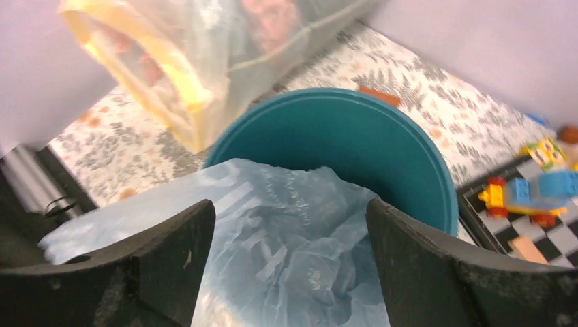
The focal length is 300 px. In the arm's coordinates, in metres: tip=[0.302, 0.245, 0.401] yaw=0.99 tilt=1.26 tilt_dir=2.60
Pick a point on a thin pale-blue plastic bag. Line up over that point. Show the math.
Thin pale-blue plastic bag: at (290, 277)
Spot straight below the gripper: (309, 244)
Offset right in the picture ~ -0.017 m
Offset up in the picture ~ -0.032 m
Picture right, in the arm's axes = (cos(yaw), sin(yaw)) = (cos(0.99), sin(0.99)) = (0.549, 0.836)
Picture up, in the arm's axes = (-sin(yaw), cos(yaw)) = (-0.836, 0.549)
Move = offset right * picture right + offset up * picture up = -0.017 * (0.549, 0.836) + (-0.032) * (-0.836, 0.549) = (0.017, -0.032) m
New position = tip + move = (0.302, 0.245) + (0.017, -0.032) = (0.319, 0.213) m
Length of the move = sqrt(0.017**2 + (-0.032)**2) = 0.036 m
Lined up already (within 0.02 m)? 0.036 >= 0.02, so no
